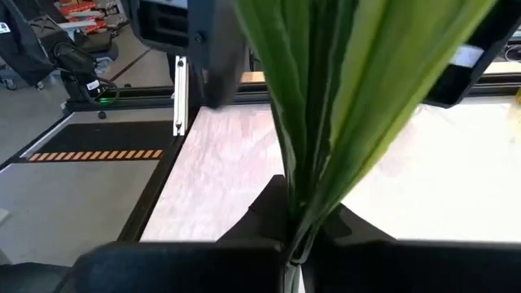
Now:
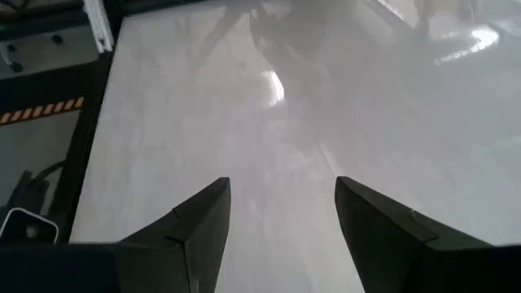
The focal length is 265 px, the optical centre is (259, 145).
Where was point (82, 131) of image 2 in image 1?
[140, 213]
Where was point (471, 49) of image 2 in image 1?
out of view
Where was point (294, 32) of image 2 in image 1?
hidden
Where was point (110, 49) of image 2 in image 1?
[183, 133]
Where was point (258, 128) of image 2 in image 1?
hidden
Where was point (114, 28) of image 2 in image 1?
[191, 115]
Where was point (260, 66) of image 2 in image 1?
hidden
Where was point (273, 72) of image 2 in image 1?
hidden
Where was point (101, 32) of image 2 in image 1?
[179, 120]
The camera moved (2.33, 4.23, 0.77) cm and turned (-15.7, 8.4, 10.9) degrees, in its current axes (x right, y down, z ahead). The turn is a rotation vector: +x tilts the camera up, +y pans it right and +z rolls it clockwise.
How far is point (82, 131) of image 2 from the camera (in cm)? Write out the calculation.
Match in image 1: (140, 213)
Lens distortion: small
Corrected for the turn = (140, 213) rotated by (15.7, -8.4, -10.9) degrees = (106, 167)
Shift in y = 167 - 131 = 36 px
Pixels from centre = 167 - 145 = 22 px
Depth = (focal length * move down - pixels from centre * move ahead) / shift = (265 * 4.23 - 22 * 0.77) / 36 = (1120.95 - 16.94) / 36 = 1104.01 / 36 = 30.7 cm
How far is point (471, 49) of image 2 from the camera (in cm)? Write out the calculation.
Match in image 1: out of view, so can't triangulate
Depth ≈ 32.0 cm
